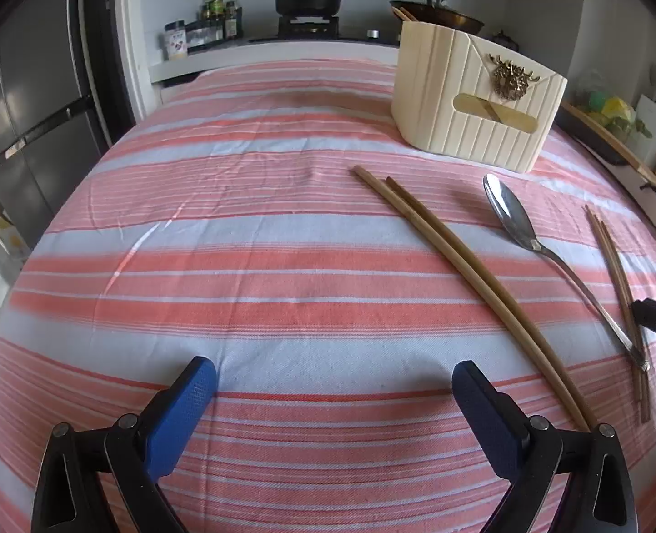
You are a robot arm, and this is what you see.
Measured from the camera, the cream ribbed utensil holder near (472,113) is 20 centimetres away.
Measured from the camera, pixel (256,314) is 12 centimetres away.
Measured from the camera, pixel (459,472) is 8 centimetres away.
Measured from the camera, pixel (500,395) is 7 centimetres away.
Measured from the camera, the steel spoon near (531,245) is 16 centimetres away.
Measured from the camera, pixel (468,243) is 16 centimetres away.
